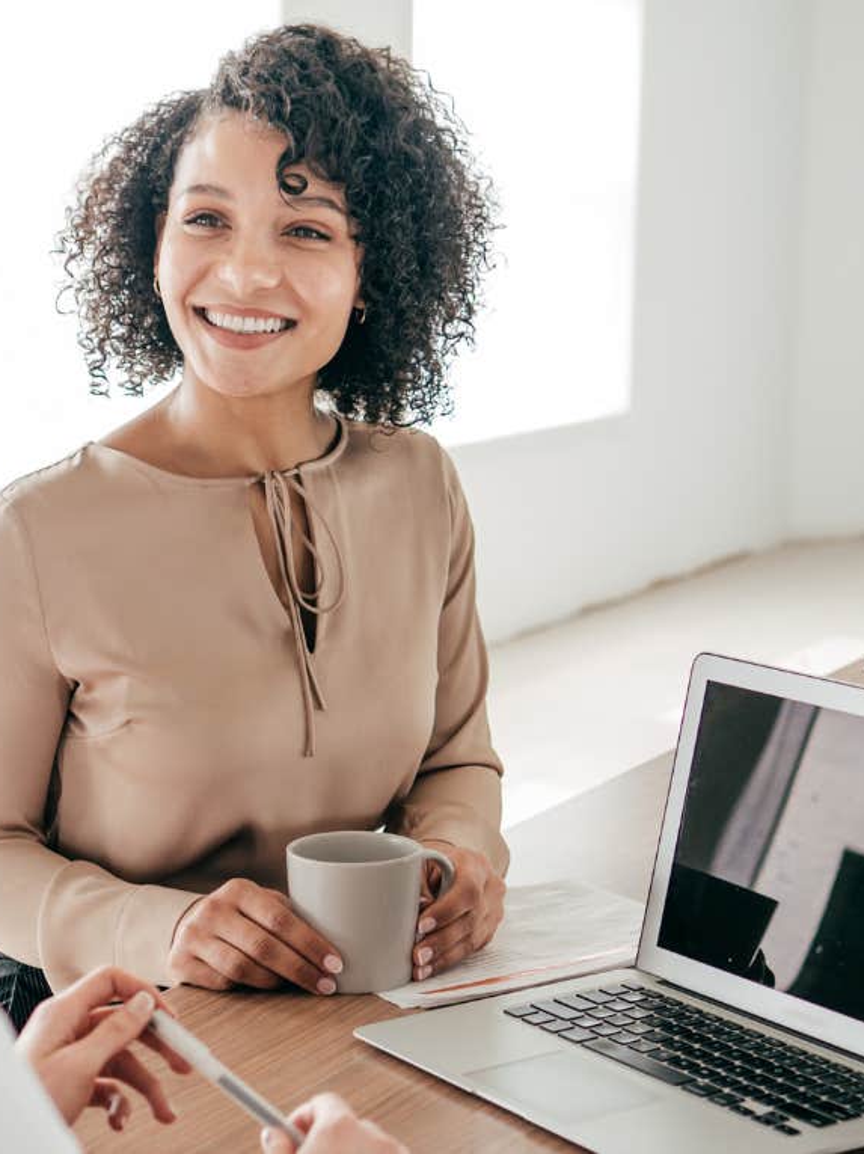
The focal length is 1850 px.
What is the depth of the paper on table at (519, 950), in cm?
132.8
